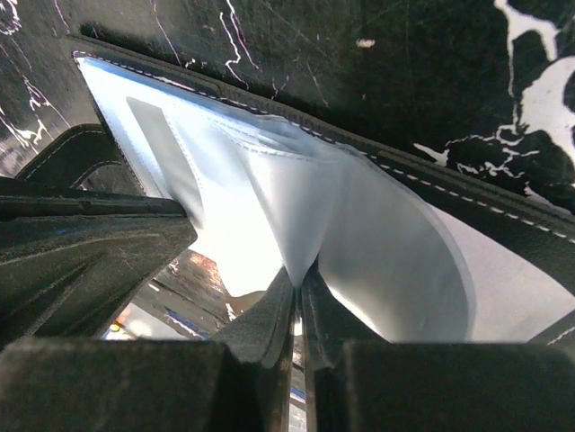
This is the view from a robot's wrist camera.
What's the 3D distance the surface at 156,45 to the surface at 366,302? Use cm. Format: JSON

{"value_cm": 9.7}

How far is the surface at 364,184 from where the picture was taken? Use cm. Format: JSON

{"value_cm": 9.3}

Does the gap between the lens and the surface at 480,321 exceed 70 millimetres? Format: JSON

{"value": true}

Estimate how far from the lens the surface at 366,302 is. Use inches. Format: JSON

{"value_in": 5.0}

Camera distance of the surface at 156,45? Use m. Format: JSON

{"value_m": 0.104}

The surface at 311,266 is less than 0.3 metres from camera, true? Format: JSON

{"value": true}

